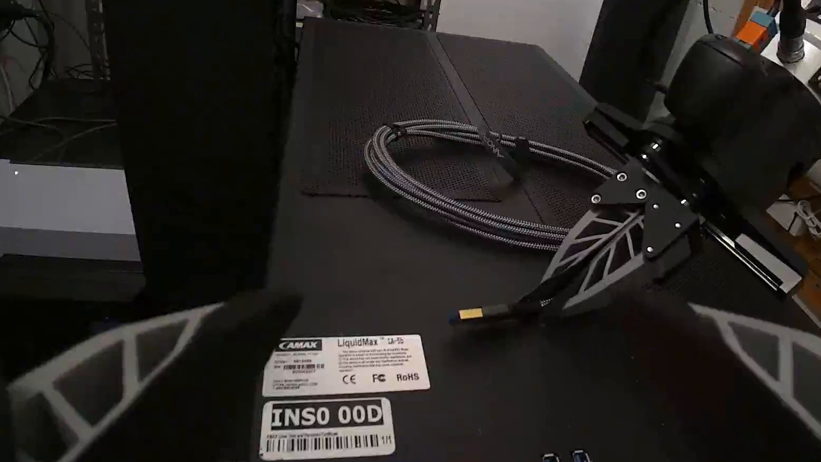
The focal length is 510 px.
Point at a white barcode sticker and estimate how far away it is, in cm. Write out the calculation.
Position in the image: (339, 428)
Opposite edges: (260, 431), (393, 426)
Size in pixels = √((393 - 260)² + (431 - 426)²) = 133 px
True size ≈ 5.2 cm
Depth = focal length · true size / size in pixels = 510 · 5.2 / 133 = 19.9 cm
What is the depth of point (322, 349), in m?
0.225
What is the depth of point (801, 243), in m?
1.190
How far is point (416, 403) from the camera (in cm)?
21.1
